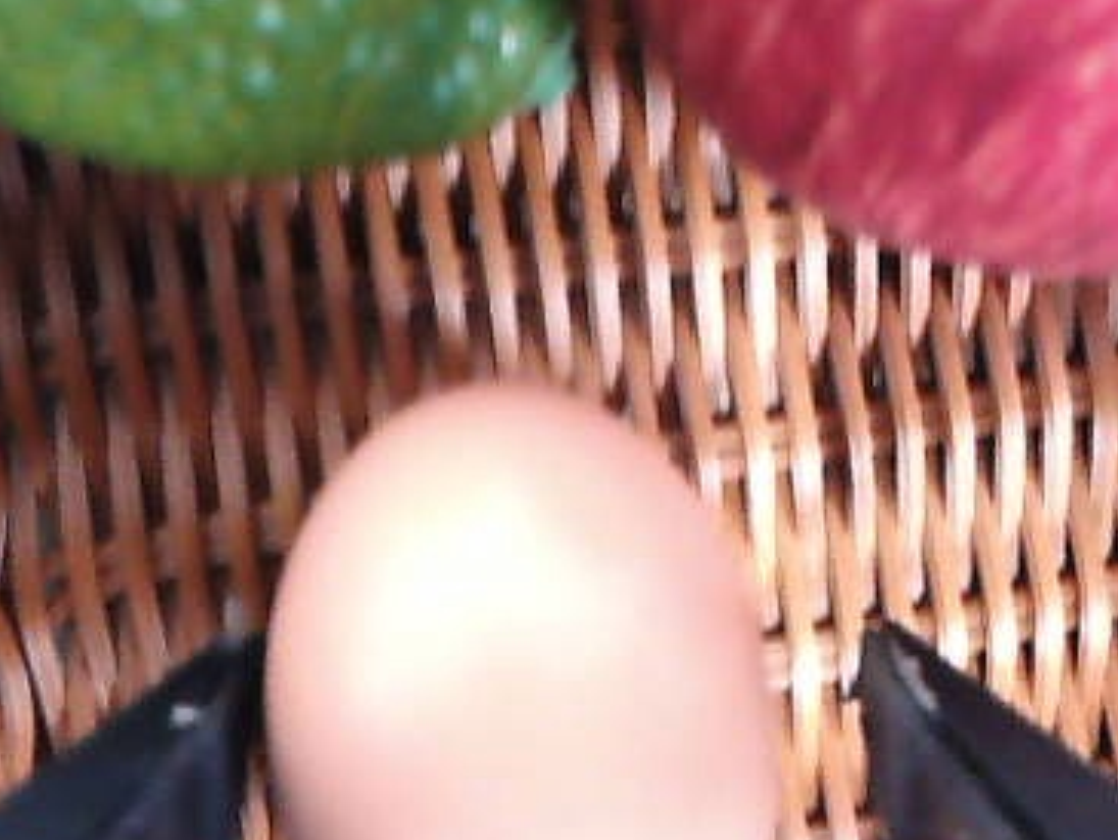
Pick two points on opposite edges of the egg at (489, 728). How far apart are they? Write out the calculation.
True span ≈ 4.2 cm
Edge pixels: (268, 728), (779, 728)
Apparent span = 779 − 268 = 511 px
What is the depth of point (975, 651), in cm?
14.8
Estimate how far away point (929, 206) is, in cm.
9.1
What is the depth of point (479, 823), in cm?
10.4
